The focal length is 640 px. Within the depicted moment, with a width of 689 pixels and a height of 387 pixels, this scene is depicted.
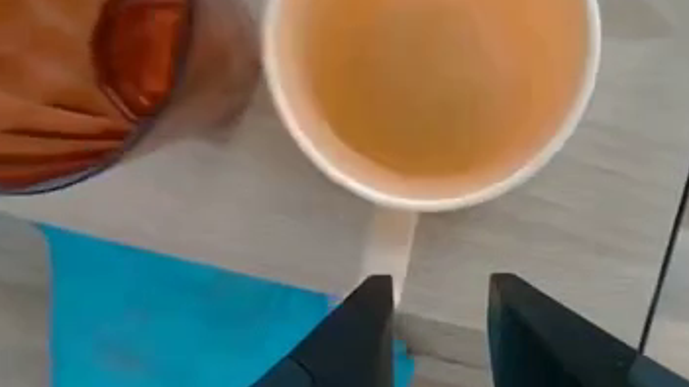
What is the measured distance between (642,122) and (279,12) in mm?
164

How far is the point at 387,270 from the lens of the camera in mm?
260

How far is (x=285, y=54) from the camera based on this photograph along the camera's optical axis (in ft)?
0.551

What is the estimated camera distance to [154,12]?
249mm

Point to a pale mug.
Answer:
(432, 34)

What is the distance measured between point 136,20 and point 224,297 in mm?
123

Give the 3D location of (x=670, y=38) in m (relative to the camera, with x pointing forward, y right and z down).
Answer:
(0.244, 0.130, -0.062)

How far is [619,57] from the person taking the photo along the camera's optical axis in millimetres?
243

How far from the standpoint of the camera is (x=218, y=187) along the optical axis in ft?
0.867

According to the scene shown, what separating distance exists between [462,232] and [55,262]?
0.615ft

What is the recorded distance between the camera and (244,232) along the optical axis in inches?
10.44

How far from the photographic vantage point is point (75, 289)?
301 millimetres

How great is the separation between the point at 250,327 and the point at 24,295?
12.3 centimetres

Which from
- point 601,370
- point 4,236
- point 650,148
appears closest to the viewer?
point 601,370

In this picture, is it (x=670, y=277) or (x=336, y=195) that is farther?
(x=670, y=277)

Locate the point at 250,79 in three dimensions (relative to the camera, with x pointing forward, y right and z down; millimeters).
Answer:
(245, -35, -43)

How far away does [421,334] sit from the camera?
30.3cm

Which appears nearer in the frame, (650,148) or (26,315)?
(650,148)
